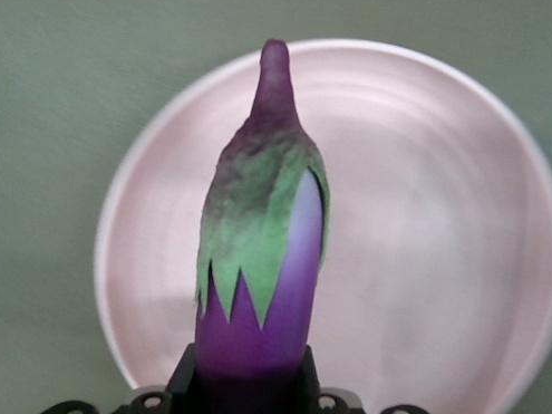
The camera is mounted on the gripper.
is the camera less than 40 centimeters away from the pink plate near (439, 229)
Yes

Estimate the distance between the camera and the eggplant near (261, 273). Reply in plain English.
It's about 10.5 centimeters away.

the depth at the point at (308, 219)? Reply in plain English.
That's 10.6 centimeters.

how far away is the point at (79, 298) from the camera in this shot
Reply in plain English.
Somewhere near 20.8 centimeters.

